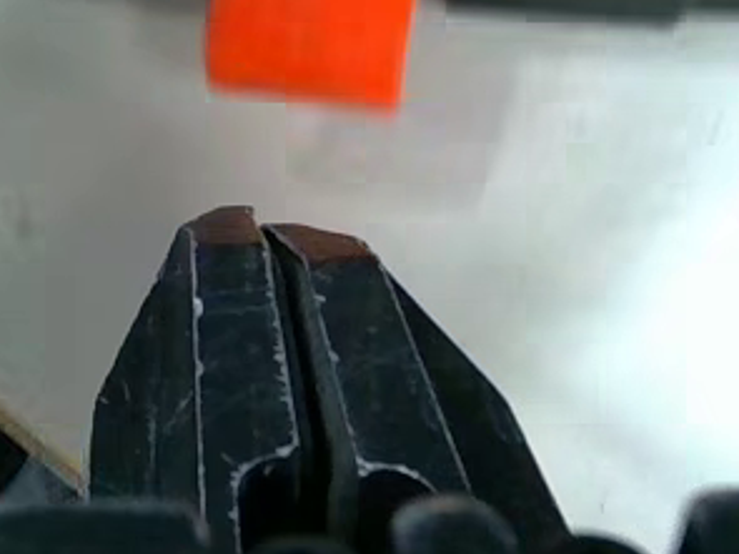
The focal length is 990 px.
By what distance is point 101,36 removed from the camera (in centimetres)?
18.0

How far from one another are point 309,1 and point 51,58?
0.234 ft

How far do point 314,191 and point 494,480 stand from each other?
0.10 meters

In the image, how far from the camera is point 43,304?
163 millimetres

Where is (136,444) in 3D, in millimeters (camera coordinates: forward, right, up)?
(69, -16, -12)

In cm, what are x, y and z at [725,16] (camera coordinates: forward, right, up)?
(17.6, 5.8, 4.4)

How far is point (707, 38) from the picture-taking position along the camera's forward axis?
0.581 feet

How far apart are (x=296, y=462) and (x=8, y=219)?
119 millimetres

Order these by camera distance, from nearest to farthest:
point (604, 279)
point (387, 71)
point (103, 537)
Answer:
point (103, 537)
point (387, 71)
point (604, 279)

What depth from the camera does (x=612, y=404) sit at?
0.16 meters

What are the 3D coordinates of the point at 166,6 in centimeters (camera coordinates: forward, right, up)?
(18.2, -3.8, 5.1)

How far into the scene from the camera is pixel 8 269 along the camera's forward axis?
16.5 centimetres

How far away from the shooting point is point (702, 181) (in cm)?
16.9

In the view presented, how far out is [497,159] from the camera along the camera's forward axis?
0.17 m

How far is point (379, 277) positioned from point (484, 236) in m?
0.08

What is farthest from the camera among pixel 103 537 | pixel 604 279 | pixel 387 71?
pixel 604 279

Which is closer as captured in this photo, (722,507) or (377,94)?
(722,507)

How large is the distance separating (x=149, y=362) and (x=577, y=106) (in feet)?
0.38

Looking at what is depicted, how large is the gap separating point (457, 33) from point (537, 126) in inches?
0.87

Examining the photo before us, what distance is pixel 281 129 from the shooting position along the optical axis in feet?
0.56

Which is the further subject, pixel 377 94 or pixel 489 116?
pixel 489 116

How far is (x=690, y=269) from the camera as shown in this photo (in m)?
0.16
